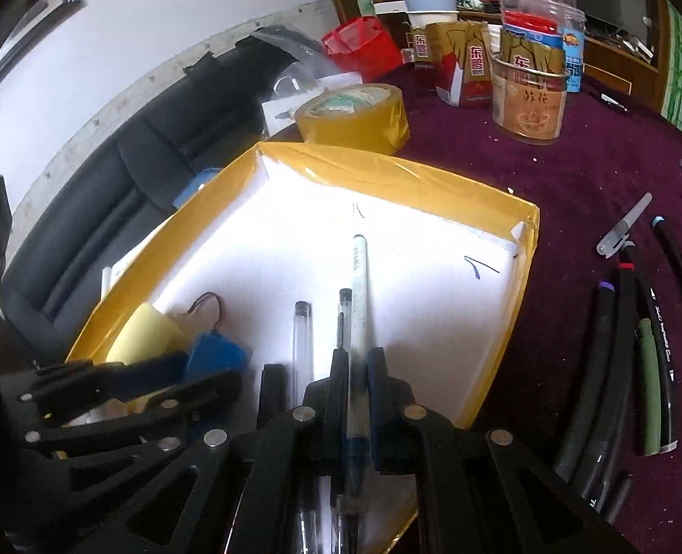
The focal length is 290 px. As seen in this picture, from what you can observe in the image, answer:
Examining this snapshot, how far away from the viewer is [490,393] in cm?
11.8

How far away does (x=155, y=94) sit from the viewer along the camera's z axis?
2.668ft

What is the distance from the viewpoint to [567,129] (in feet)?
0.72

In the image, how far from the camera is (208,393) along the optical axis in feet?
0.36

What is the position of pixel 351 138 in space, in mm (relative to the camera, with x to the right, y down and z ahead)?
(9, -119, 225)

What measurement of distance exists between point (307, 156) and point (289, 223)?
5.6 cm

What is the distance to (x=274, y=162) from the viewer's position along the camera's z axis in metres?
0.23

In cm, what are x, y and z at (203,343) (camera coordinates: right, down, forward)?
(-7.8, 3.7, 14.4)

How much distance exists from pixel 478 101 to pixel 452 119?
0.05 metres

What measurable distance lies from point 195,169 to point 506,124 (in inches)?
39.00

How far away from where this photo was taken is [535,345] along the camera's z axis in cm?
12.2

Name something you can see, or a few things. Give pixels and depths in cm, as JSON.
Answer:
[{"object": "black sofa", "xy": [119, 181], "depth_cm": 71.9}, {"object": "white pen", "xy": [358, 306], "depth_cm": 15.3}, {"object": "yellow tape roll", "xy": [355, 116], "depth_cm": 21.4}]

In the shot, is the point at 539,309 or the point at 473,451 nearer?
the point at 473,451

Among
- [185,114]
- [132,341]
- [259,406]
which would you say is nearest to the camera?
[259,406]

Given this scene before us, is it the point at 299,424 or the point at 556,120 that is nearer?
the point at 299,424

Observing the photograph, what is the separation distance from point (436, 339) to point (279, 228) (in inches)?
5.34

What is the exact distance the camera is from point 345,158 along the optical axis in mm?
190

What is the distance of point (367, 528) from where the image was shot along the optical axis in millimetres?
88
